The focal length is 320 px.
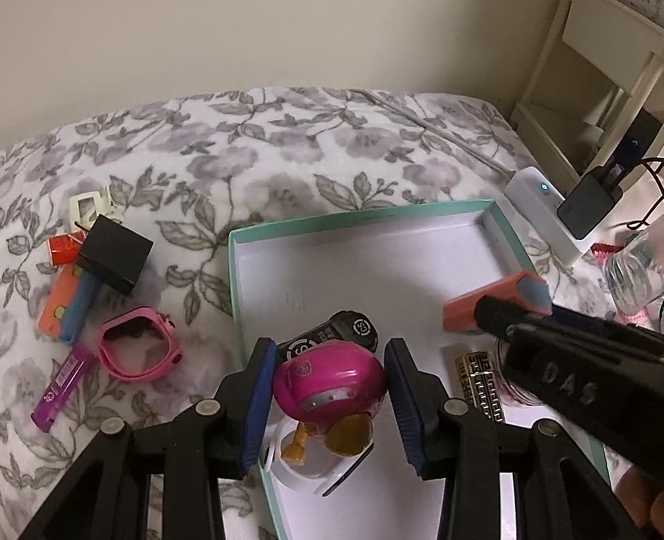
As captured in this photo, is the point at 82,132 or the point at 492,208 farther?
the point at 82,132

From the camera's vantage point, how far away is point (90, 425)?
15.8 cm

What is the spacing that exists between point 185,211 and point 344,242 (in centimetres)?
13.9

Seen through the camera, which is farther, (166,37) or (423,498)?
(166,37)

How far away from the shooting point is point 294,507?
0.502ft

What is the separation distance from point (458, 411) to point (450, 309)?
0.382 feet

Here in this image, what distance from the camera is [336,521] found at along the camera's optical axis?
0.492ft

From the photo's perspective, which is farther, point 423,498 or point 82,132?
point 82,132

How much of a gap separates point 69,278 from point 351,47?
42.4 centimetres

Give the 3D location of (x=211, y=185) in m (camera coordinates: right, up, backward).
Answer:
(-0.110, 0.078, -0.275)

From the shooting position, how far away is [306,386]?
4.03 inches

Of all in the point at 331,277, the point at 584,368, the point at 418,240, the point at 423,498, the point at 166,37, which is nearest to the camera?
the point at 584,368

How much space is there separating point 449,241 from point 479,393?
0.13 meters

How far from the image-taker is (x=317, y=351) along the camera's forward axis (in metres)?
0.11

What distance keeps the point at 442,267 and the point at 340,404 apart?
179 mm

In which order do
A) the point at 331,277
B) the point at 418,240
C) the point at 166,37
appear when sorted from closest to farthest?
the point at 331,277 < the point at 418,240 < the point at 166,37

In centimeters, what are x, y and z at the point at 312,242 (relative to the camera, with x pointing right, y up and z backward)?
(-1.5, 2.1, -24.5)

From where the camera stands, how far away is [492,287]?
160 millimetres

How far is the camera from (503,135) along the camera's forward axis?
15.11 inches

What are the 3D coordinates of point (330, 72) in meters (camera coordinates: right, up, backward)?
(-0.001, 0.274, -0.389)

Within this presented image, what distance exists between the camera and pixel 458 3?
0.31 meters

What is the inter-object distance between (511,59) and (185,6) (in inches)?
19.39

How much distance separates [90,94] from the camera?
31.5 centimetres
